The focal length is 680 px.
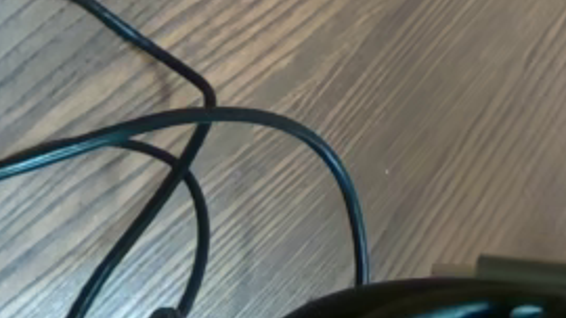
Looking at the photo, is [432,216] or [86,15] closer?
[86,15]

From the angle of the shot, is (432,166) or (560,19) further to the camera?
(560,19)

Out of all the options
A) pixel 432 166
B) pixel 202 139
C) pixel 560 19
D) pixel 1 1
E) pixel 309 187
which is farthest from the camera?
pixel 560 19

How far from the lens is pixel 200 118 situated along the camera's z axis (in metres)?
0.29

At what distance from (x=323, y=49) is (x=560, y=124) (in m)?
0.22

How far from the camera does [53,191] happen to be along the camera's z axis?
0.840ft

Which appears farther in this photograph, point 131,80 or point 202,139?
point 202,139

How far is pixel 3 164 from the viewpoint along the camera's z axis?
0.24 metres

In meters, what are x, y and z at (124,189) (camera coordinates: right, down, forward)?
(-0.064, 0.012, 0.274)

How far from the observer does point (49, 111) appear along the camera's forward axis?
251mm

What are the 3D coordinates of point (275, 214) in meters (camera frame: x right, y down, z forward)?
(-0.004, 0.025, 0.324)

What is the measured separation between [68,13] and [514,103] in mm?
292

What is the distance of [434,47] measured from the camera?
382 mm

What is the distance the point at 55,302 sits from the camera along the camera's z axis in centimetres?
26.2

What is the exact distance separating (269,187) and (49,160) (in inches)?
4.19

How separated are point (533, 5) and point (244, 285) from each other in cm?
26.6

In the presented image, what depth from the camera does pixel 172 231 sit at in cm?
29.1

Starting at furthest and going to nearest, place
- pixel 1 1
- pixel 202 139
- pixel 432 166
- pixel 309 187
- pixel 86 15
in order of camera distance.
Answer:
pixel 432 166, pixel 309 187, pixel 202 139, pixel 86 15, pixel 1 1

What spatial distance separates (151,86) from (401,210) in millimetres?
166

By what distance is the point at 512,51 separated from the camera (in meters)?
0.43

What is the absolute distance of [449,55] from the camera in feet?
1.28

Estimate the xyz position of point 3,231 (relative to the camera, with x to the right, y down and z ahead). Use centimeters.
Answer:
(-10.2, 2.6, 24.6)

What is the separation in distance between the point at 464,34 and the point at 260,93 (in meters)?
0.15
